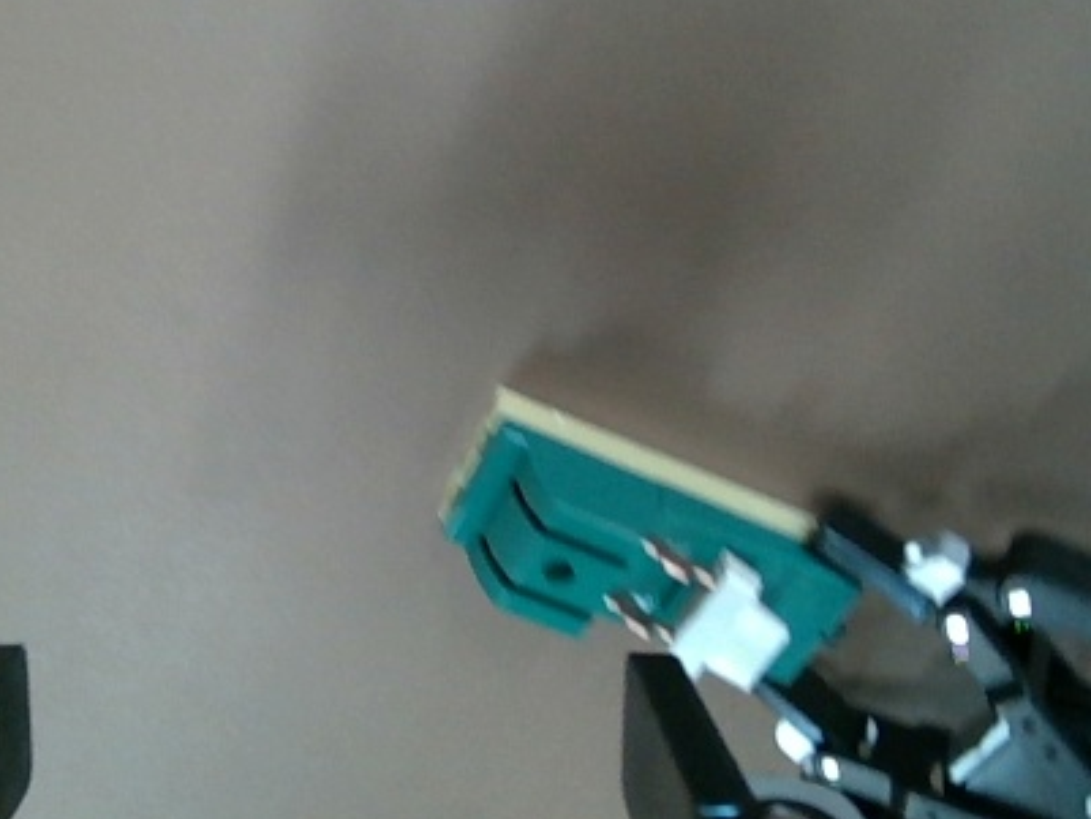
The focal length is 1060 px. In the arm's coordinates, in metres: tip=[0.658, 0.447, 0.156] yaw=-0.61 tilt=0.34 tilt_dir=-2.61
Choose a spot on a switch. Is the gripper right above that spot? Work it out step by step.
Switch: pixel (605, 550)
Going straight down, the gripper lands at: (442, 280)
Offset right in the picture ≈ 0.050 m
Offset up in the picture ≈ -0.061 m
Picture right, in the arm's axes = (cos(yaw), sin(yaw)) = (cos(-0.61), sin(-0.61)) = (0.820, -0.573)
Picture up, in the arm's axes = (-sin(yaw), cos(yaw)) = (0.573, 0.820)
Move = offset right × picture right + offset up × picture up = 0.050 × (0.820, -0.573) + (-0.061) × (0.573, 0.820) = (0.006, -0.079) m
Goal = tip + move = (0.658, 0.447) + (0.006, -0.079) = (0.664, 0.368) m
Distance to move = √(0.006² + (-0.079)²) = 0.079 m
Lined up (within 0.02 m)? 0.079 ≥ 0.02, so no
